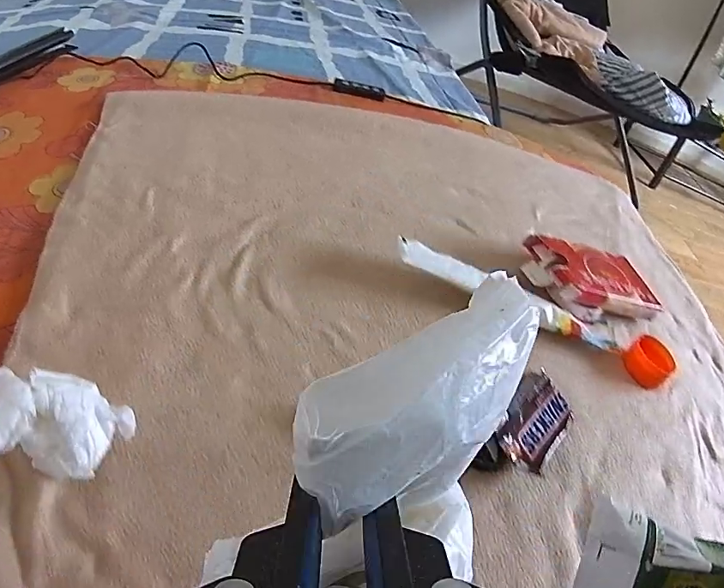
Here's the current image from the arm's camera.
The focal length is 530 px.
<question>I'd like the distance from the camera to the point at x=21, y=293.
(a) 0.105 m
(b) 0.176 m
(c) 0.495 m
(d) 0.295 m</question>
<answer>(d)</answer>
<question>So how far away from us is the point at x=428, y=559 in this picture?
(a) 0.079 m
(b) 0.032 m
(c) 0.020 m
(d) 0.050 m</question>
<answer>(a)</answer>
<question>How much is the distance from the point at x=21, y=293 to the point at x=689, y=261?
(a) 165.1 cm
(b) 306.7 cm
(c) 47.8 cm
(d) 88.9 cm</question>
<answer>(a)</answer>
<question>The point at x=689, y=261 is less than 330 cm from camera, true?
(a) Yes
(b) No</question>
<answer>(a)</answer>
